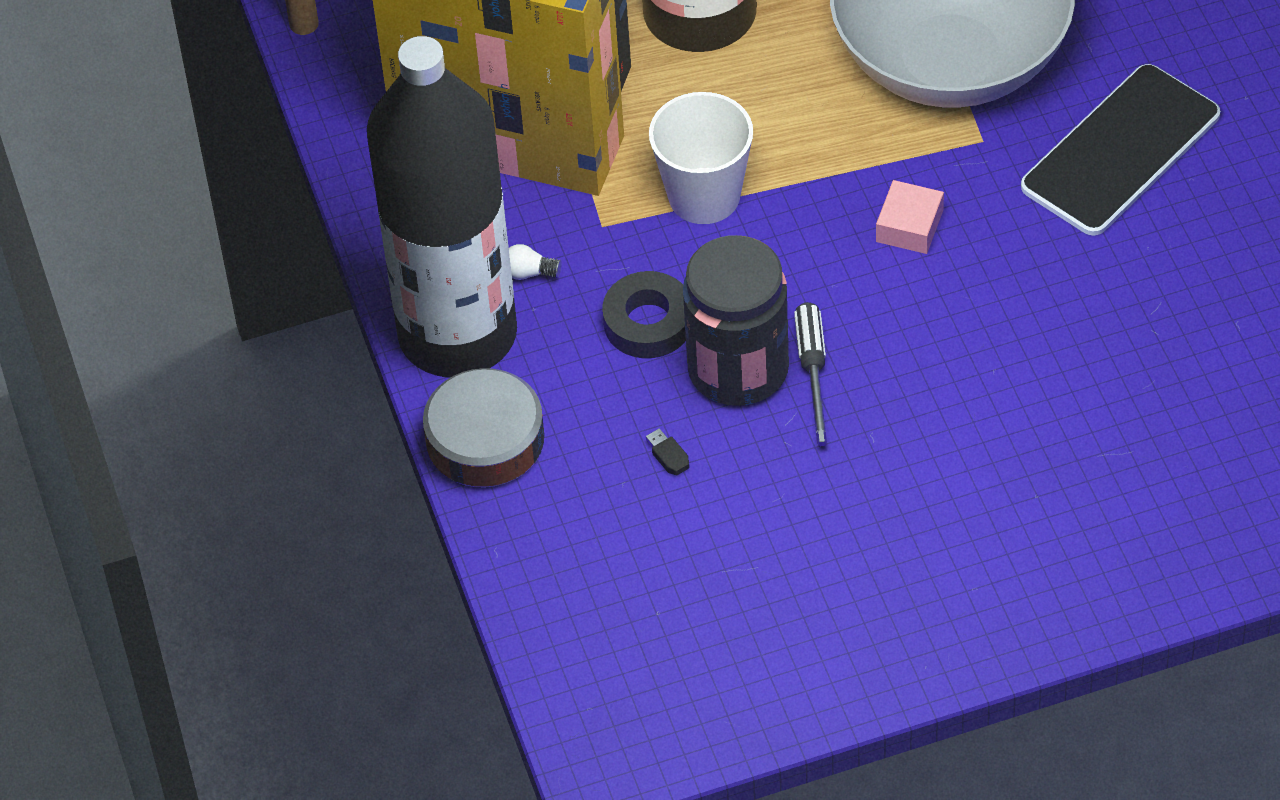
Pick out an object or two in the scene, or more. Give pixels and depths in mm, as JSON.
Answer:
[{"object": "screwdriver", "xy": [812, 358], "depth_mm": 3058}, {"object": "phone", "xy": [1120, 149], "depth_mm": 3169}]

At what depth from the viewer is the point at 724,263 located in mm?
2988

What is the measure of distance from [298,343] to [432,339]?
1.218 m

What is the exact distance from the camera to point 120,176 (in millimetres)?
4388

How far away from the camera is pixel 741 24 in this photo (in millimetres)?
3249

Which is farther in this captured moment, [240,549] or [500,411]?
[240,549]

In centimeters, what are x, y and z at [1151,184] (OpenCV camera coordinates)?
(38.0, -16.0, 315.5)

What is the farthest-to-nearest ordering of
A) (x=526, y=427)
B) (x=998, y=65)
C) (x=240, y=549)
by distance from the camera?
(x=240, y=549) → (x=998, y=65) → (x=526, y=427)

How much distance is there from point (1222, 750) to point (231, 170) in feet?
3.544

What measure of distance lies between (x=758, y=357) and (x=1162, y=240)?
0.335 m

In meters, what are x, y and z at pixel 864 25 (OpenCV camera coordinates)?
(0.171, -0.285, 3.233)

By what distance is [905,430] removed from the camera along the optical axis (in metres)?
3.039

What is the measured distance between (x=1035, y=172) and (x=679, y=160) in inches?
10.42

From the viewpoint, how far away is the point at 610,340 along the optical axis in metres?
3.094

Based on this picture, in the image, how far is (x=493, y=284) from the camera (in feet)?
9.904

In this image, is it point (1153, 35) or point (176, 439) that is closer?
point (1153, 35)

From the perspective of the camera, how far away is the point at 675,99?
3129 millimetres

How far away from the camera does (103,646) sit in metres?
3.180
